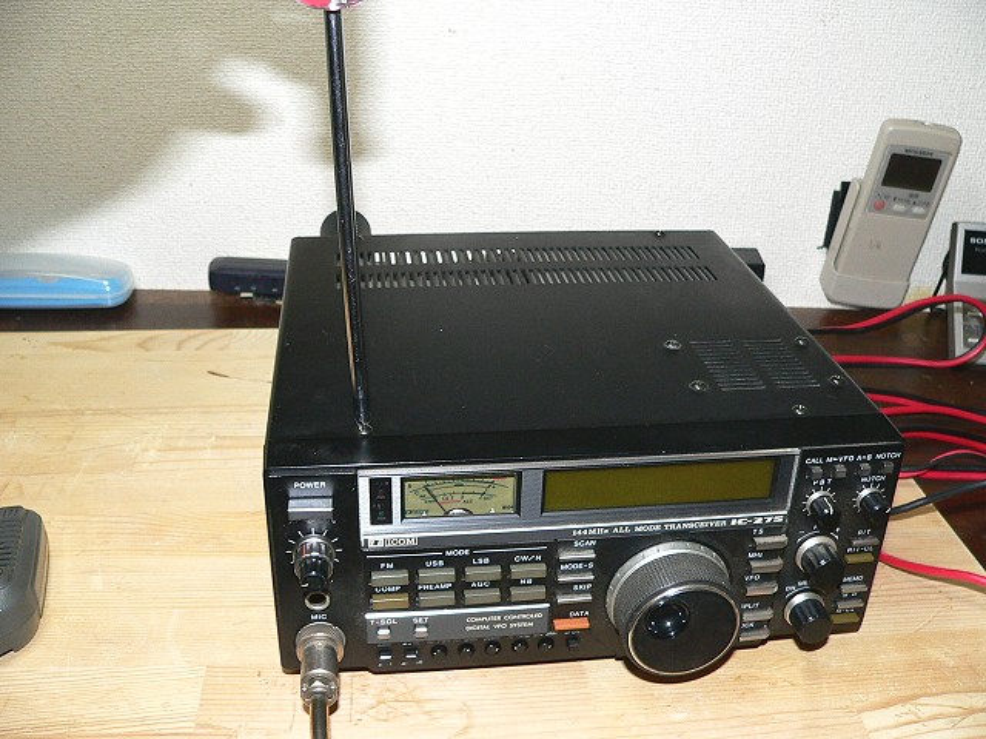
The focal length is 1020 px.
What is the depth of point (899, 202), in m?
0.742
